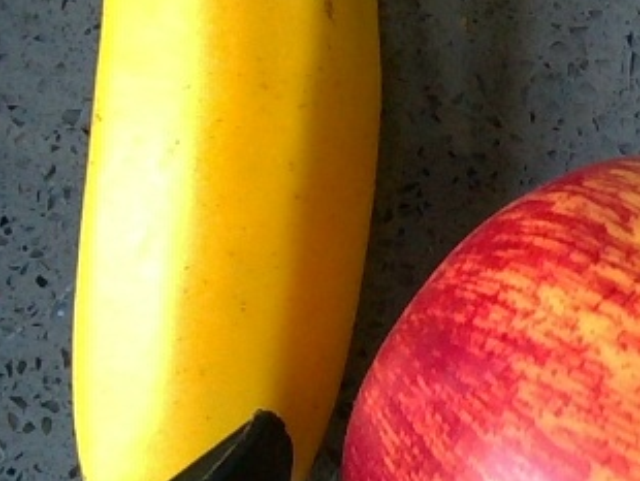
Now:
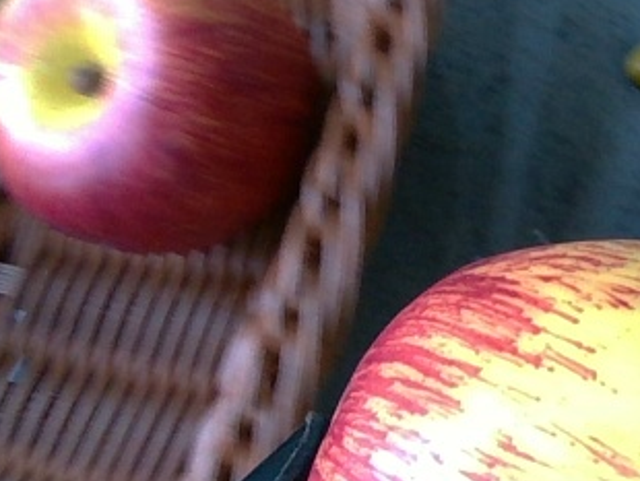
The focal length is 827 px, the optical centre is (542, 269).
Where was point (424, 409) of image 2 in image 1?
moved
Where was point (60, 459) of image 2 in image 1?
out of view
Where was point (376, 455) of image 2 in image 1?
moved
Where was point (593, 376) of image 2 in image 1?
moved
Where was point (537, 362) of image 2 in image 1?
moved
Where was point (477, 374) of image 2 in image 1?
moved
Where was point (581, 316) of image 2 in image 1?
moved
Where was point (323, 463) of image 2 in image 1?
on the gripper
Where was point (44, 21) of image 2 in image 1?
out of view
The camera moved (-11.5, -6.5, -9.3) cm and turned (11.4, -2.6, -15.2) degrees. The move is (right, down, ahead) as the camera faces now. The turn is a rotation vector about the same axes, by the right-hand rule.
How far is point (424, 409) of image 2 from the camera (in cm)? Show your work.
Same point in image 1: it moved, so can't triangulate
Depth by eye ≈ 7.3 cm
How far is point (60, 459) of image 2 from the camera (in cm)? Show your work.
Same point in image 1: out of view, so can't triangulate
Depth by eye ≈ 20.9 cm
